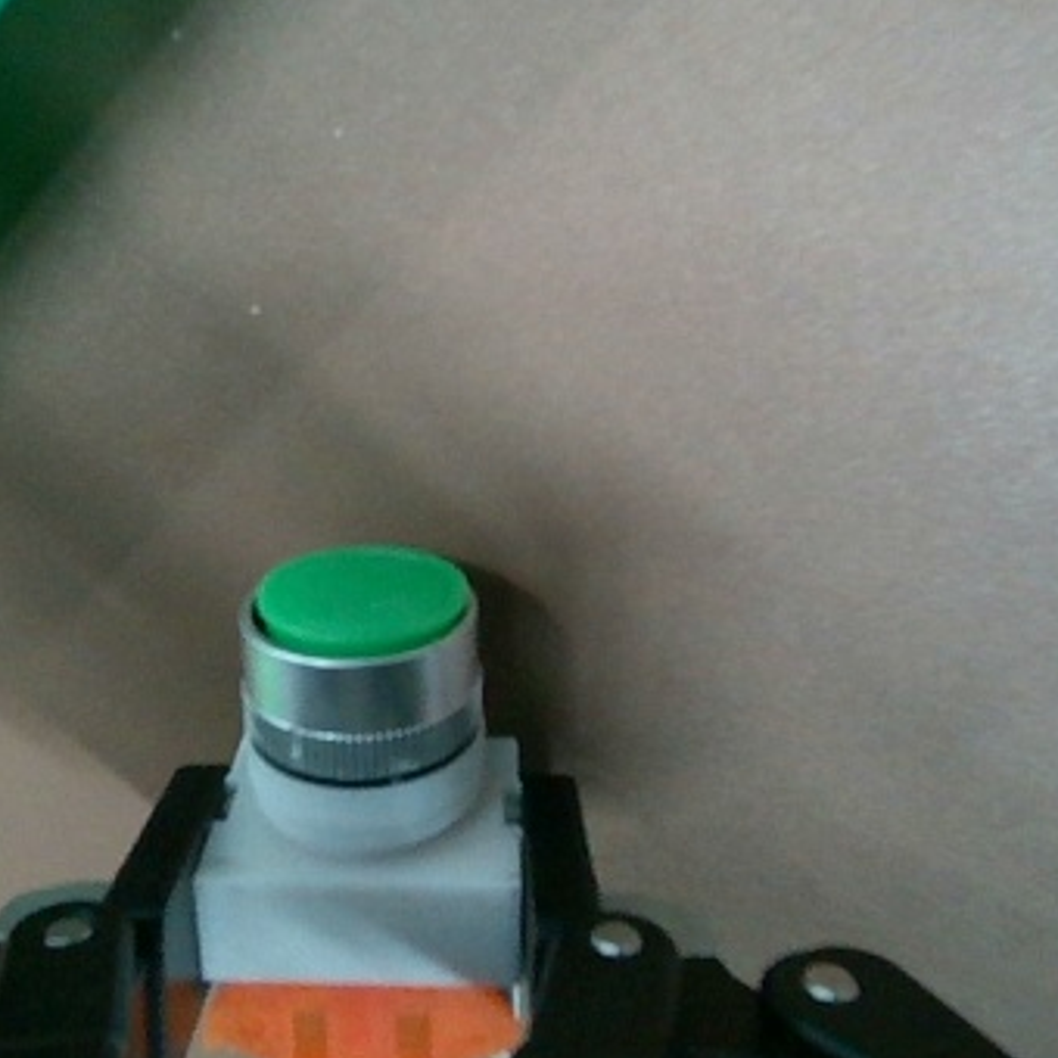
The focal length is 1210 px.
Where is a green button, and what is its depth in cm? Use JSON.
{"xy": [365, 599], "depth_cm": 13.6}
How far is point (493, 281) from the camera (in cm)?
14.0
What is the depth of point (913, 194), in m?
0.131
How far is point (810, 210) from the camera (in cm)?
13.3
